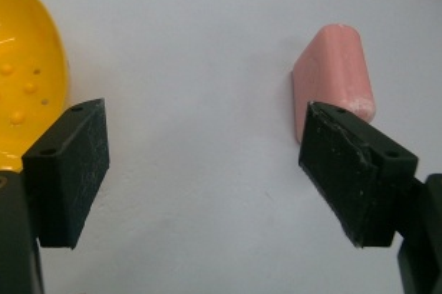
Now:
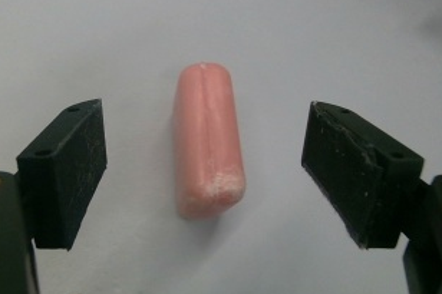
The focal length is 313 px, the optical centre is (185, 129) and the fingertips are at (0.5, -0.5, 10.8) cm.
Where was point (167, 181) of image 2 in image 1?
[286, 118]
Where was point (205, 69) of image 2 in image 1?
[341, 28]
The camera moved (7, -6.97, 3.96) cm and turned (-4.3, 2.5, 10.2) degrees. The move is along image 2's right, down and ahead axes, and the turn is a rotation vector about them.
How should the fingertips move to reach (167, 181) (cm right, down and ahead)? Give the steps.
Same point in image 1: (286, 118)
Lens distortion: small
With the camera's turn undone = (286, 118) rotated by (4.3, -2.5, -10.2) degrees = (266, 78)
Disparity in y = 78 − 181 = -103 px
Pixels from centre = 78 − 129 = -51 px
Depth = (focal length × move down − pixels from centre × move ahead) ÷ disparity = (313 × (-6.97) − (-51) × 3.96) ÷ (-103) = (-2181.61 − (-201.96)) ÷ (-103) = -1979.65 ÷ (-103) = 19.2 cm
Right of the camera = (x − centre x) × depth ÷ focal length = (167 − 185) × 19.2 ÷ 313 = -1.1 cm
Down from the camera = (y − centre y) × depth ÷ focal length = (181 − 129) × 19.2 ÷ 313 = 3.2 cm
From the fingertips = (right, down, depth) − fingertips = (-1.1, 3.2, 19.2) − (0.5, -0.5, 10.8) = (-1.6, 3.7, 8.4) cm
Is that point where the fingertips would close? no
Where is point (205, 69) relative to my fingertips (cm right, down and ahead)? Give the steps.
Same point in image 1: (341, 28)
Lens distortion: small
With the camera's turn undone = (341, 28) rotated by (4.3, -2.5, -10.2) degrees = (306, -22)
Disparity in x = 306 − 205 = 101 px
Pixels from centre = 306 − 185 = 121 px
Depth = (focal length × move right − pixels from centre × move ahead) ÷ disparity = (313 × 7 − 121 × 3.96) ÷ 101 = (2191 − 479.16) ÷ 101 = 1711.84 ÷ 101 = 16.9 cm
Right of the camera = (x − centre x) × depth ÷ focal length = (205 − 185) × 16.9 ÷ 313 = 1.1 cm
Down from the camera = (y − centre y) × depth ÷ focal length = (69 − 129) × 16.9 ÷ 313 = -3.2 cm
From the fingertips = (right, down, depth) − fingertips = (1.1, -3.2, 16.9) − (0.5, -0.5, 10.8) = (0.6, -2.7, 6.1) cm
Is that point where the fingertips would close? no
